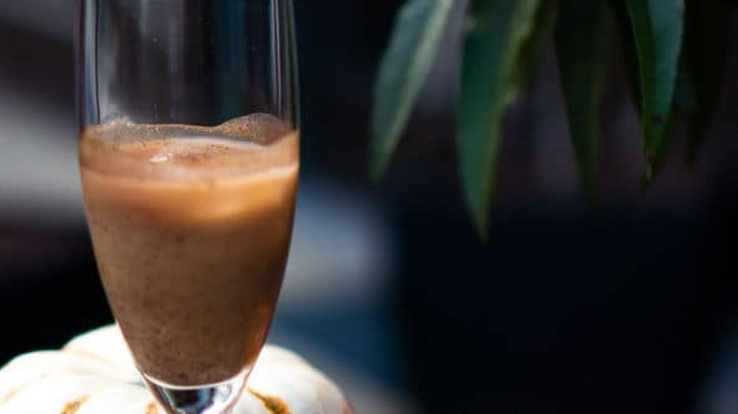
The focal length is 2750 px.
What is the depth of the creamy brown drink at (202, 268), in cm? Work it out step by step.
Edge pixels: (188, 126), (188, 388)
True span ≈ 6.9 cm
Span in pixels = 388 - 126 = 262 px
Distance from the camera = focal length × true span / span in pixels = 2750 × 6.9 / 262 = 72.4 cm
